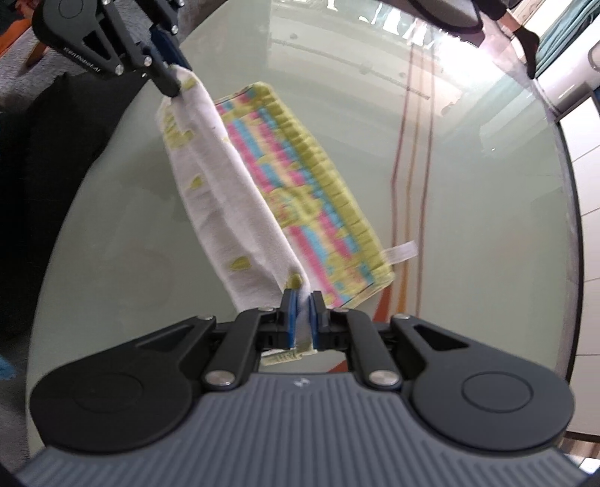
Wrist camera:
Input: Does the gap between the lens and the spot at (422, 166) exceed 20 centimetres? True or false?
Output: True
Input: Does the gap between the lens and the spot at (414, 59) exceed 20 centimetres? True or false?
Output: True
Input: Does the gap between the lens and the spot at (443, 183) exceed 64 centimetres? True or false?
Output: False
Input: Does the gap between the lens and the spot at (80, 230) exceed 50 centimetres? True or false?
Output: False
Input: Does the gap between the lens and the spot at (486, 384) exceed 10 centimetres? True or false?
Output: False
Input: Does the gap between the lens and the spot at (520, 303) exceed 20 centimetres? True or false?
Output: True
